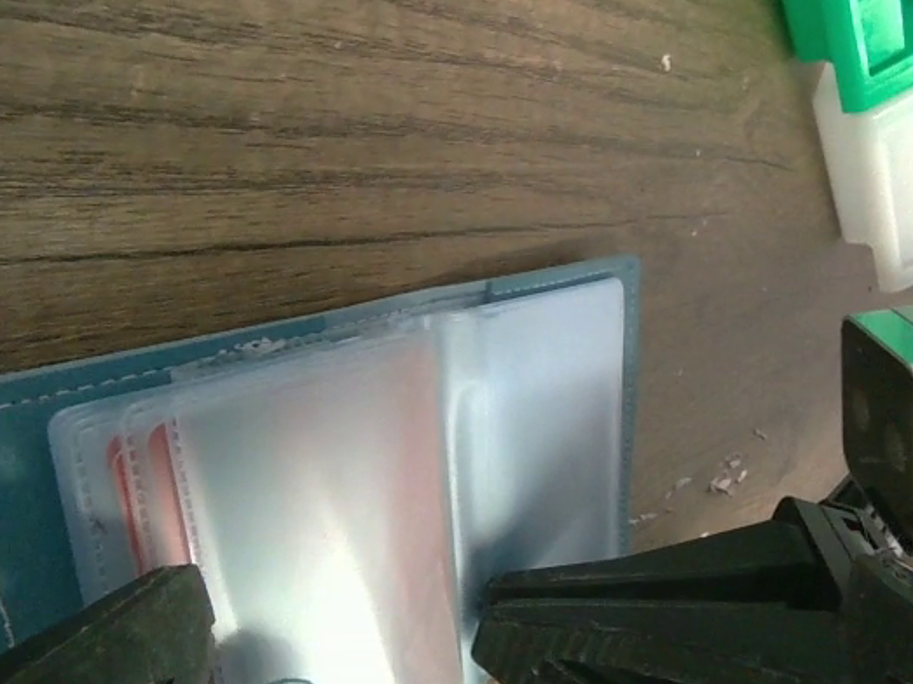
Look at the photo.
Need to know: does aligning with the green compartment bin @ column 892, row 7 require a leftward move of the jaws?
no

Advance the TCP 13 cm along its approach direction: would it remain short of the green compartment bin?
yes

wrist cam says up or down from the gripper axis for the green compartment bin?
up

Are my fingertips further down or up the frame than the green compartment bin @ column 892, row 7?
down

